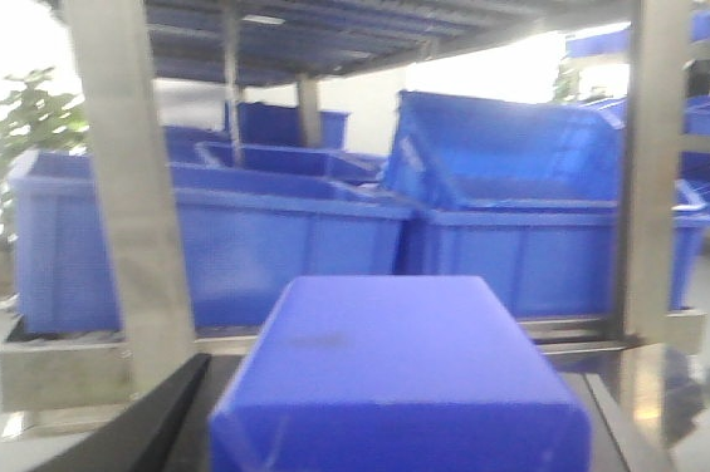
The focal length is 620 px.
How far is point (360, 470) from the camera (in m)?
0.070
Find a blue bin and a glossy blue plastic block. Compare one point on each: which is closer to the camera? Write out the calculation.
Blue bin: at (258, 231), depth ~ 75.2 cm
Glossy blue plastic block: at (400, 439), depth ~ 7.2 cm
Compare the depths: 7.2 < 75.2
Closer: glossy blue plastic block
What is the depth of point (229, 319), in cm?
77.1
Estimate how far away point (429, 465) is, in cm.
7.1
